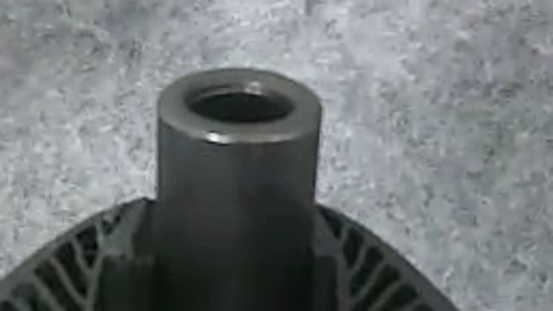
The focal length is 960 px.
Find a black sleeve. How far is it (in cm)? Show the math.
Location: (238, 202)
Edge pixels: (154, 230), (312, 237)
Size in pixels = sqrt((312 - 154)^2 + (237 - 230)^2) = 158 px
True size: about 2.0 cm
Depth = focal length * true size / size in pixels = 960 * 2.0 / 158 = 12.2 cm
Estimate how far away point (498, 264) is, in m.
0.216
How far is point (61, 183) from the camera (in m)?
0.251
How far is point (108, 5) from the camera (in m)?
0.267
